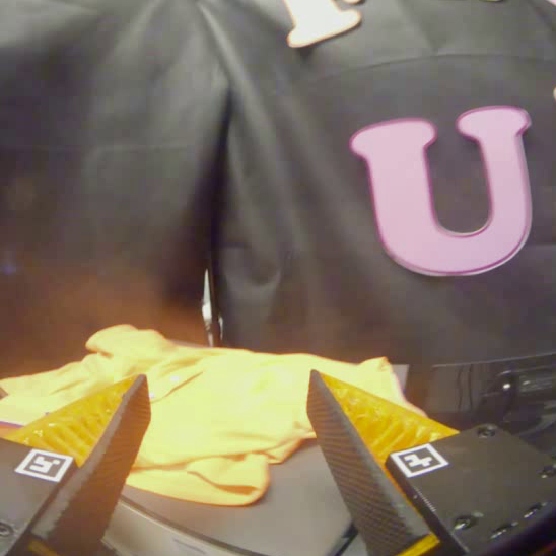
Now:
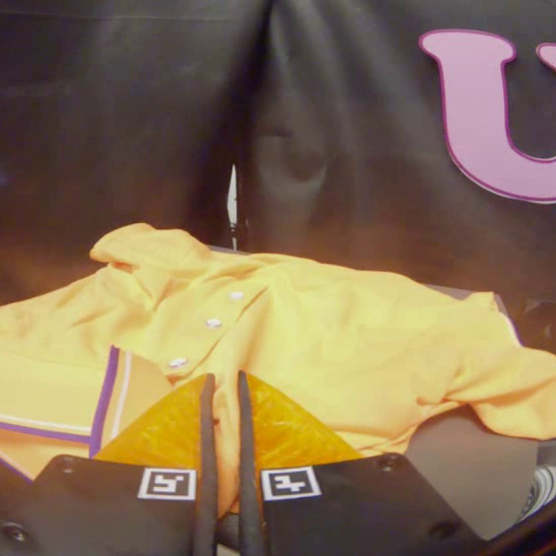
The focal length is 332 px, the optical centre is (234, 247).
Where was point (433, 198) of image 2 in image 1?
[374, 286]
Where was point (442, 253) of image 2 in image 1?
[389, 332]
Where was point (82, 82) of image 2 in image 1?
[74, 211]
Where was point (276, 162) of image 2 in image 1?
[238, 270]
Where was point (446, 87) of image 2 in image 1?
[375, 185]
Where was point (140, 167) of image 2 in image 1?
[122, 278]
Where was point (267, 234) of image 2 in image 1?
[235, 330]
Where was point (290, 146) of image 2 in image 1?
[249, 256]
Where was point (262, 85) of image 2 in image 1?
[222, 202]
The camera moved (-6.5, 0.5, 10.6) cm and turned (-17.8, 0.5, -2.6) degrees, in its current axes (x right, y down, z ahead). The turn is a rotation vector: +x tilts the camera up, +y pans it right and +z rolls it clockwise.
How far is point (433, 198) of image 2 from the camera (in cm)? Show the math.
Match in image 1: (374, 286)
Lens distortion: too large to triangulate
Depth by eye ≈ 44.1 cm
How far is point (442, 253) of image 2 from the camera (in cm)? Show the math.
Match in image 1: (389, 332)
Lens distortion: too large to triangulate
Depth by eye ≈ 45.8 cm
